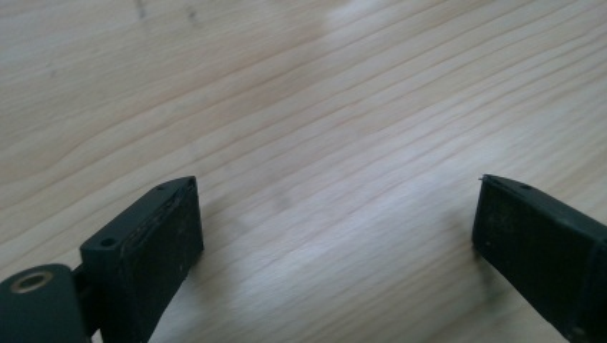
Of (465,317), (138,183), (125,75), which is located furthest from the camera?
(125,75)

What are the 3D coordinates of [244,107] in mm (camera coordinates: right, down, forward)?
(-23, -25, 122)

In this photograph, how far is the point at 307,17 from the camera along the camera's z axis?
142 millimetres

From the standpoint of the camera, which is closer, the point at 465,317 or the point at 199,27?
the point at 465,317

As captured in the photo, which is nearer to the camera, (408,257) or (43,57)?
(408,257)

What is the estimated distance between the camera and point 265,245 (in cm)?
9.9

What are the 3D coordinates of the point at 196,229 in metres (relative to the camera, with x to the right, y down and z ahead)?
(-0.029, 0.016, 0.085)

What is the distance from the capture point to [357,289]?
9.3 centimetres

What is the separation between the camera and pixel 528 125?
11.6 centimetres

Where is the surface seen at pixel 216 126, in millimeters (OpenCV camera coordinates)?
(-33, -17, 119)

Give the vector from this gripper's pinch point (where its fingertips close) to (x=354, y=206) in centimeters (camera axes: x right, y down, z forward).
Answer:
(0.7, 0.4, -0.9)

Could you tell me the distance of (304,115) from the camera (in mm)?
120

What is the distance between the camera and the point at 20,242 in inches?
4.00

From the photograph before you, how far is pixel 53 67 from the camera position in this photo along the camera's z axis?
133 mm

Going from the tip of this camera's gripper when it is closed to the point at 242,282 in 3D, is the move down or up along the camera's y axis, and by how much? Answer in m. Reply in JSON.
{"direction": "down", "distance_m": 0.026}

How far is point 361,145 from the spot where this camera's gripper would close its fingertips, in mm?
21

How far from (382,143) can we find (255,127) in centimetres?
4.8

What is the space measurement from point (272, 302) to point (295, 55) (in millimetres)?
98

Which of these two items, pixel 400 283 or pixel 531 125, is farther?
pixel 531 125

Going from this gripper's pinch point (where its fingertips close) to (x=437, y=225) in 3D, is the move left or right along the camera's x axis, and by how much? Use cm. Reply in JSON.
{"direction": "right", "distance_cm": 3.4}

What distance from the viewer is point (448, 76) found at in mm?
126

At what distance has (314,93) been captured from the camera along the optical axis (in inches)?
4.88

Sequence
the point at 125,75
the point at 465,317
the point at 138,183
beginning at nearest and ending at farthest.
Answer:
the point at 465,317 → the point at 138,183 → the point at 125,75

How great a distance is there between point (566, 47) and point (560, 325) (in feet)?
0.408

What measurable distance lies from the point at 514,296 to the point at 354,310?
0.048 m

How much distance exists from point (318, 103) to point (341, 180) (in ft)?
0.111
